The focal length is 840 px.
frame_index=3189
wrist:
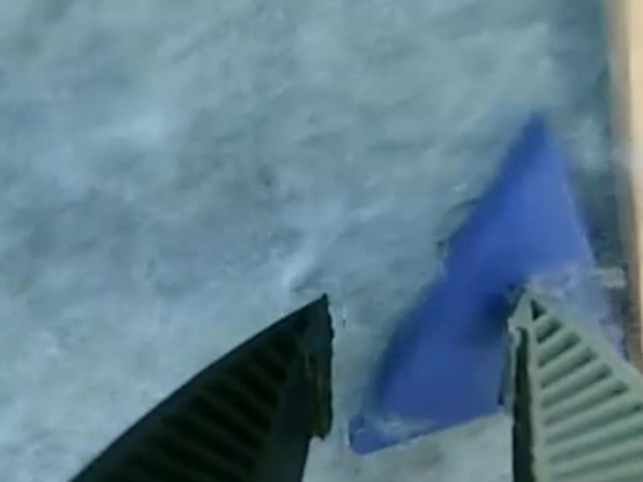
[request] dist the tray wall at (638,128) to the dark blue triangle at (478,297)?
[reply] About 3.4 centimetres.
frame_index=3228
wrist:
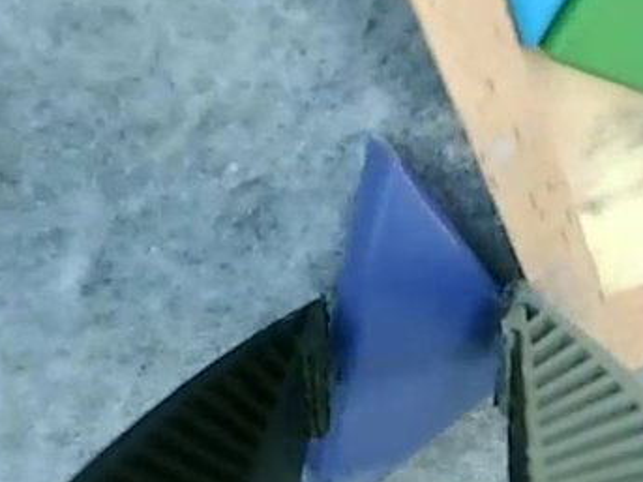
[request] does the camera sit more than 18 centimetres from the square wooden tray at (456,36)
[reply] Nope.
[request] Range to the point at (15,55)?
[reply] About 8.6 centimetres.
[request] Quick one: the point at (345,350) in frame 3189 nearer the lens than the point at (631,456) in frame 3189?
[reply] Nope.
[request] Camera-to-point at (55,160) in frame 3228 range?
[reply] About 9.5 centimetres.
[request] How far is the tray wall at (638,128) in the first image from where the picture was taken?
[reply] About 11.1 centimetres.
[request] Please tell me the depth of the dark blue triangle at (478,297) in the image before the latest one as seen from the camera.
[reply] About 12.7 centimetres.
